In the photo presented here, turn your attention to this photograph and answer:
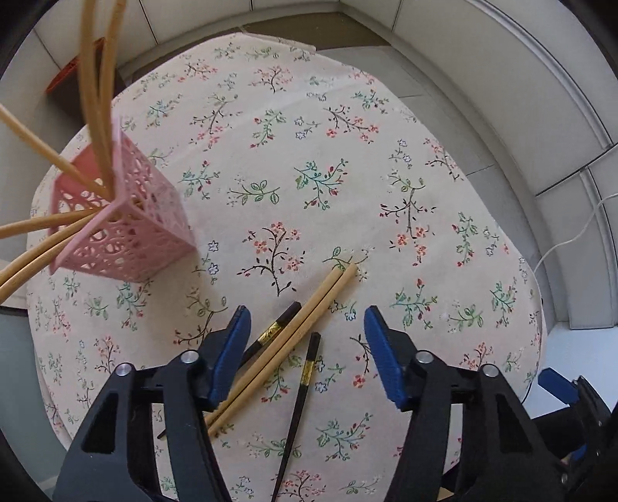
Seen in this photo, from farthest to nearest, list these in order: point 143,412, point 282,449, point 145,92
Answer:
point 145,92, point 282,449, point 143,412

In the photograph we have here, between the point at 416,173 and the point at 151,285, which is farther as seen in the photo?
the point at 416,173

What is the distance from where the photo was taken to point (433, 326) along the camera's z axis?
176 millimetres

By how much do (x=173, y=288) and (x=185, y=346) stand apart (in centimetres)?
5.0

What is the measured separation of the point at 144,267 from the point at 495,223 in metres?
0.34

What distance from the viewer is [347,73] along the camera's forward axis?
0.24 m

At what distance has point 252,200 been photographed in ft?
0.63

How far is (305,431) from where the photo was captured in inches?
6.10

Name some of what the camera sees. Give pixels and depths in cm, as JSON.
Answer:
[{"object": "bamboo chopsticks", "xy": [309, 321], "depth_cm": 16.9}, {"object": "pink holder", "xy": [128, 224], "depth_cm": 10.1}]

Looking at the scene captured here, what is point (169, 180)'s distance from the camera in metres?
0.20

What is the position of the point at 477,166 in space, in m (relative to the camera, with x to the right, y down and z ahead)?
(0.484, -0.247, 0.526)

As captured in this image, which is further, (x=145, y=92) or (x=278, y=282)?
(x=145, y=92)

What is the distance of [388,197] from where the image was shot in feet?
0.65

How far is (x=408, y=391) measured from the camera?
6.3cm

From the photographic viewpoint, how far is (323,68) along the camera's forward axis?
23.6cm

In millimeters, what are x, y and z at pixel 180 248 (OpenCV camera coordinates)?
(-100, -3, 167)

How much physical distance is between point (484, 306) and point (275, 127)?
0.879 feet

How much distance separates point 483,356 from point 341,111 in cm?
28.8
